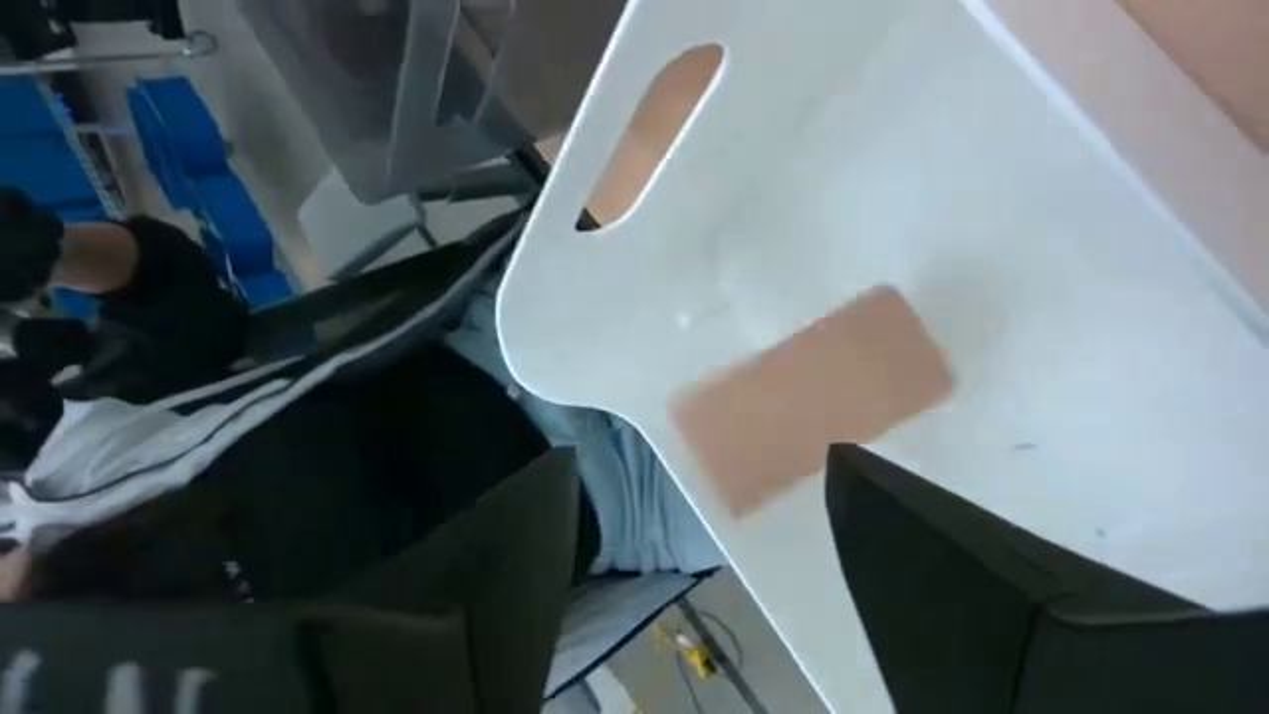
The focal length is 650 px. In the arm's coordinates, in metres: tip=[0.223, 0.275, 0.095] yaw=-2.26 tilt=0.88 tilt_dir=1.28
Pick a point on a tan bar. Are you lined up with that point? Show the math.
Tan bar: at (811, 399)
Spot straight below the gripper: (952, 287)
Gap right in the picture ≈ -0.017 m
Gap up in the picture ≈ -0.033 m
Picture right, in the arm's axes = (cos(yaw), sin(yaw)) = (cos(-2.26), sin(-2.26)) = (-0.636, -0.772)
Picture up, in the arm's axes = (-sin(yaw), cos(yaw)) = (0.772, -0.636)
Move = gap right × picture right + gap up × picture up = -0.017 × (-0.636, -0.772) + (-0.033) × (0.772, -0.636) = (-0.015, 0.034) m
Target = tip + move = (0.223, 0.275) + (-0.015, 0.034) = (0.208, 0.309) m
Length of the move = √((-0.015)² + 0.034²) = 0.037 m
Lined up (within 0.02 m)? 0.037 ≥ 0.02, so no
